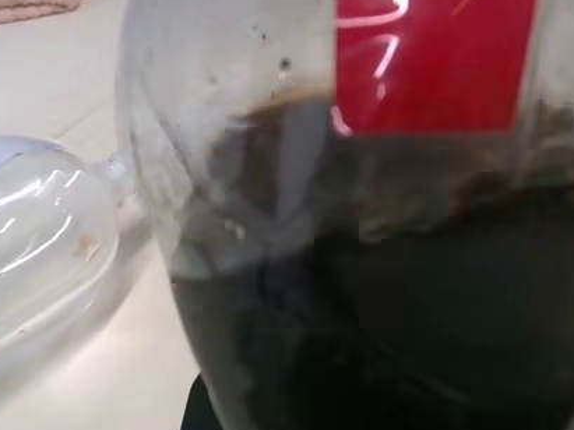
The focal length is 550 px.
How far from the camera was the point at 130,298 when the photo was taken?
20.6 centimetres

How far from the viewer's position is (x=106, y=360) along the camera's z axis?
0.606 ft

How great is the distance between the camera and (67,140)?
12.71 inches

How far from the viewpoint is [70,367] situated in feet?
0.605

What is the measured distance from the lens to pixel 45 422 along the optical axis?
0.170 meters

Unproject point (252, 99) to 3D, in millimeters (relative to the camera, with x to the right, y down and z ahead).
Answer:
(-11, -36, 171)

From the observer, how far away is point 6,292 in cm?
18.4

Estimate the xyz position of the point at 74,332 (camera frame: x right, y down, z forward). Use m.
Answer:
(-0.074, 0.041, 0.195)

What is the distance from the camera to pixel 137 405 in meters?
0.170

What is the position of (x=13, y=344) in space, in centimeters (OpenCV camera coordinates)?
(-9.1, 4.3, 18.6)

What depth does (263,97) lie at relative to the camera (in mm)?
168

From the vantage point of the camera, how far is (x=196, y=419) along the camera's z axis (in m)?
0.069

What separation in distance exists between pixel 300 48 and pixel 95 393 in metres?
0.124
